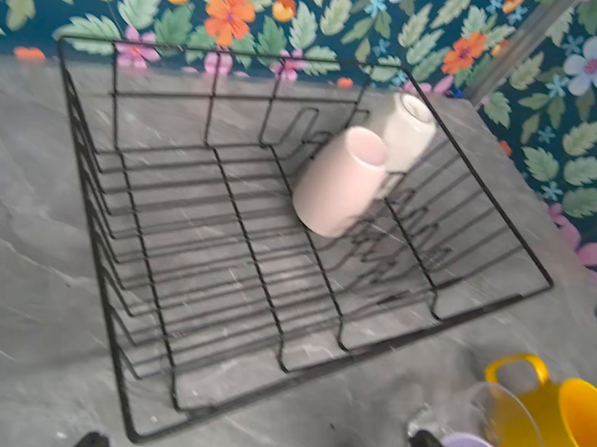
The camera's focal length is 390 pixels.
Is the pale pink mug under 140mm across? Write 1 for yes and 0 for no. 1
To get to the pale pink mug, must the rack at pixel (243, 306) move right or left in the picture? right
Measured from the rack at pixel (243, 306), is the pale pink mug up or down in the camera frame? up
